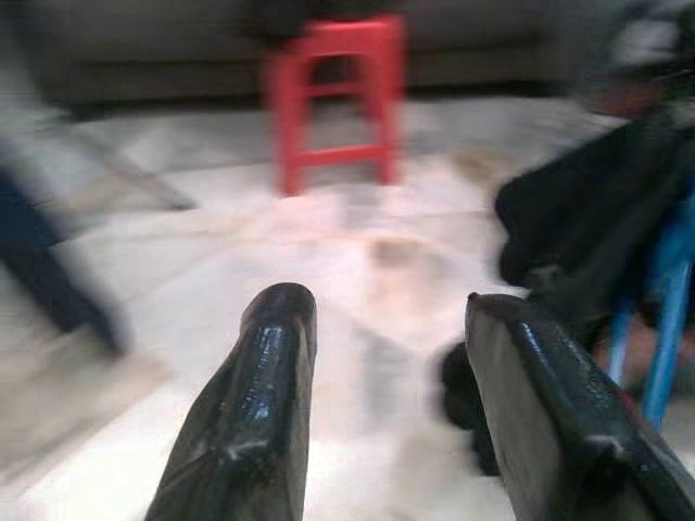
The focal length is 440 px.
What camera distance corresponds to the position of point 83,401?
0.84m

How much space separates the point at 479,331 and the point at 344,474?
78.6cm

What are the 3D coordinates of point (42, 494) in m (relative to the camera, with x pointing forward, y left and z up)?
(0.761, 0.532, -0.401)

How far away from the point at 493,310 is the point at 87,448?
935mm

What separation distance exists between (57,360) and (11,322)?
0.503 feet

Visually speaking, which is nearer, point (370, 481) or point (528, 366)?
point (528, 366)

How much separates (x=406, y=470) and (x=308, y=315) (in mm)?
804

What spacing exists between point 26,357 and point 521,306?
1.07 meters

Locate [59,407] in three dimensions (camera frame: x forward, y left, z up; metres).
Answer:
(0.836, 0.555, -0.277)

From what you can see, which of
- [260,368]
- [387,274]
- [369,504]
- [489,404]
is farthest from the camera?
[387,274]

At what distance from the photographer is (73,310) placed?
2.625 feet

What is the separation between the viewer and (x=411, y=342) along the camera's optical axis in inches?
36.33

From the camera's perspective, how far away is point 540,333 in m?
0.07

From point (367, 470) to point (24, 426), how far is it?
2.101ft

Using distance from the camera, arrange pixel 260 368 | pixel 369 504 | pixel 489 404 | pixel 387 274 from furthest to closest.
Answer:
1. pixel 387 274
2. pixel 369 504
3. pixel 489 404
4. pixel 260 368

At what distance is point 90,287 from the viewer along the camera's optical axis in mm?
818

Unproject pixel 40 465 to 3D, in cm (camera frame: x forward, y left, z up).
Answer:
(78.6, 55.3, -36.2)

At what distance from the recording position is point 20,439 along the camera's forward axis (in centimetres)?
80.8

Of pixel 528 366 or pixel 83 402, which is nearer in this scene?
pixel 528 366

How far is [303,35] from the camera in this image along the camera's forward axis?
0.84 meters

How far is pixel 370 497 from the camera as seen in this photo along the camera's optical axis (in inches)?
30.21

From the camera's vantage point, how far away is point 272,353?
67 mm

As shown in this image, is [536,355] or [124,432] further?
[124,432]
